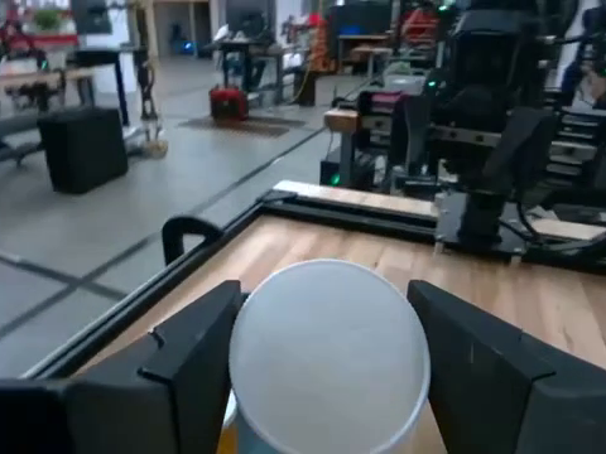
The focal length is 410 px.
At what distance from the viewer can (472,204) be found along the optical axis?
621 mm

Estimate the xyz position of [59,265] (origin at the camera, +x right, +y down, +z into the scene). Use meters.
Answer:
(-1.337, 0.212, 2.196)

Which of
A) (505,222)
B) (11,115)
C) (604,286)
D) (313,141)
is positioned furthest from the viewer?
(313,141)

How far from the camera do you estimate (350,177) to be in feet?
6.185

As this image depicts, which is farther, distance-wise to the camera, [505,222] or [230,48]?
[230,48]

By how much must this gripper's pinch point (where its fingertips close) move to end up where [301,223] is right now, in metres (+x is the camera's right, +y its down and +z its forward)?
(-0.011, -0.025, 0.617)

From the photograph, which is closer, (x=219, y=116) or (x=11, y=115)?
(x=11, y=115)

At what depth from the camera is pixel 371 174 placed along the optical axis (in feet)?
8.018

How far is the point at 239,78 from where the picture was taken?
18.449 feet

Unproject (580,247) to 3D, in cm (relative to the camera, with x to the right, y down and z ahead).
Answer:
(39.6, 3.0, 59.0)

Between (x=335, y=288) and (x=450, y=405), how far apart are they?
0.114 feet

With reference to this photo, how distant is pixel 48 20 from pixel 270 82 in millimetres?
2949

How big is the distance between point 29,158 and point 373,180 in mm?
3392

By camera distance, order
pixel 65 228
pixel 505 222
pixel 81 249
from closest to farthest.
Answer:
1. pixel 505 222
2. pixel 81 249
3. pixel 65 228

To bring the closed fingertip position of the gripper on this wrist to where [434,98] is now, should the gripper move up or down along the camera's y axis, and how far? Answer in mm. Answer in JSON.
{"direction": "up", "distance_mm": 130}

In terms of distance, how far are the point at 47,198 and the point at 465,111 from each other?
11.177 ft

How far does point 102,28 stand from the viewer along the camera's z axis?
3676 millimetres

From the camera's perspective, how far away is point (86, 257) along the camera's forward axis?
7.507 feet

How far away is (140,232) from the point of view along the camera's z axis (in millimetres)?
2580

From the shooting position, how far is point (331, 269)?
0.101m

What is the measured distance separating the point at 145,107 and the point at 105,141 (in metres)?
1.539

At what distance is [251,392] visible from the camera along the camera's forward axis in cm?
8.8

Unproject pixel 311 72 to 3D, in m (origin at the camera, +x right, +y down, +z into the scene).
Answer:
(0.109, -2.114, 5.605)

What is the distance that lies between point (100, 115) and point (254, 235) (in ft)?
9.892

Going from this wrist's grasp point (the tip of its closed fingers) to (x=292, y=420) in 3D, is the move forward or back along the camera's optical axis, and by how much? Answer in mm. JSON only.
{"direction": "back", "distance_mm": 24}

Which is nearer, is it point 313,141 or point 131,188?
point 131,188

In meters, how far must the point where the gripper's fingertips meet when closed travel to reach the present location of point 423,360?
0.029
